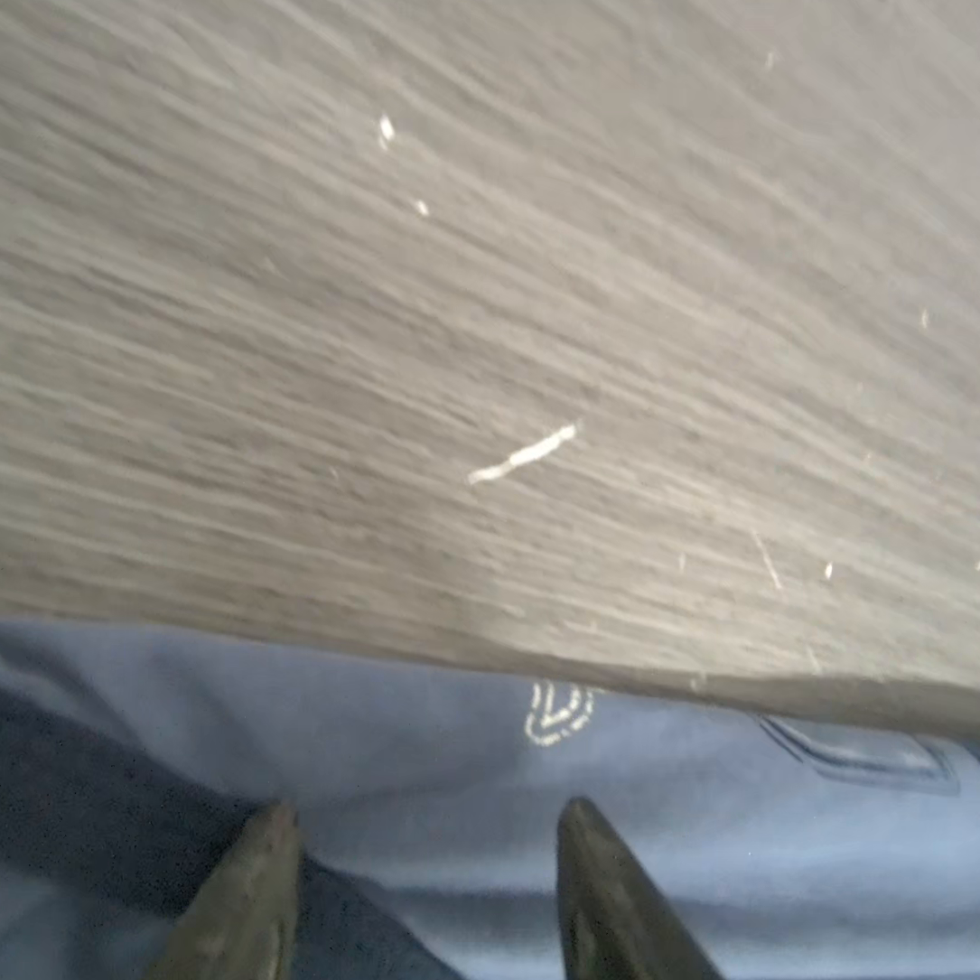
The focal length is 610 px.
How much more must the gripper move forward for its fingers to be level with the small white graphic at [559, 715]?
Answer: Approx. 2.1 cm.
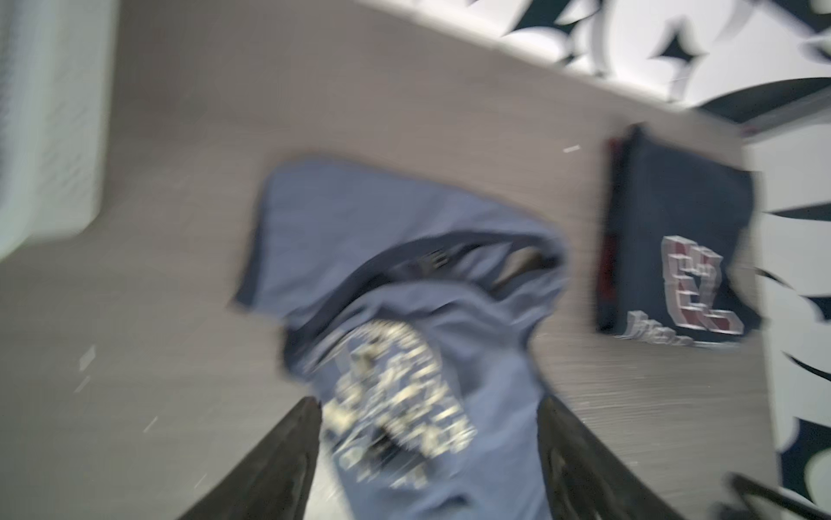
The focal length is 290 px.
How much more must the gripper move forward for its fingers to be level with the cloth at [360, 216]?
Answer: Approx. 22.1 cm.
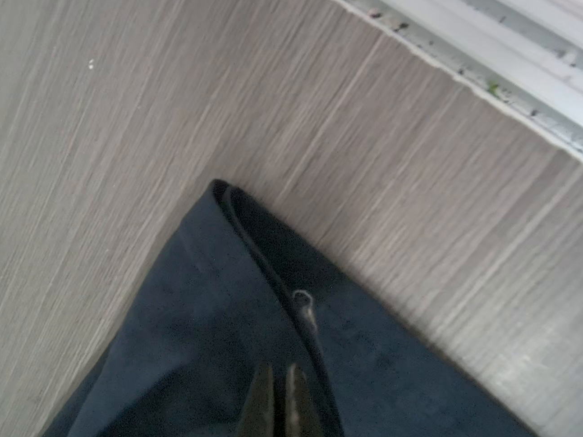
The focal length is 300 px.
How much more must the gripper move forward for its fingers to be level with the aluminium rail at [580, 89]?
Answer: Approx. 5.9 cm.
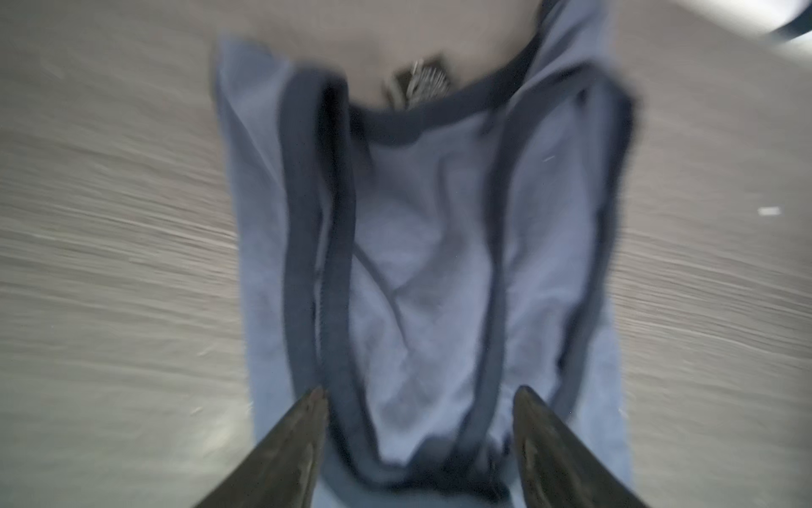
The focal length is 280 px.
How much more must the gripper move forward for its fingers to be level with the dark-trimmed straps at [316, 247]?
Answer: Approx. 7.0 cm.
